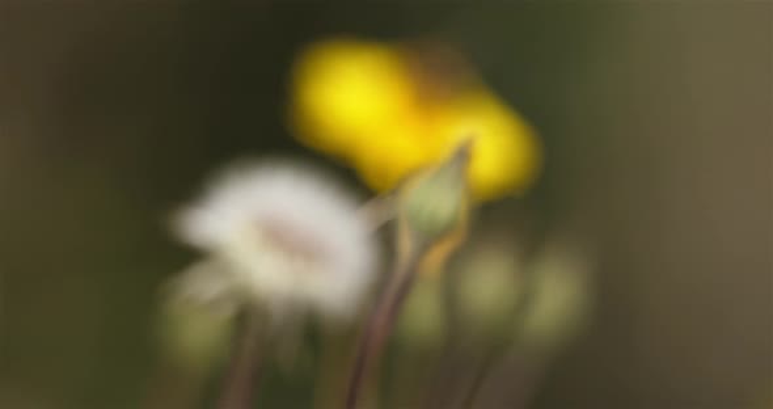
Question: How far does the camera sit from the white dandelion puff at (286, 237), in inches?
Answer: 6.5 in.

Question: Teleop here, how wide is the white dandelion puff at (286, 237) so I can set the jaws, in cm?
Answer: 2.2 cm.

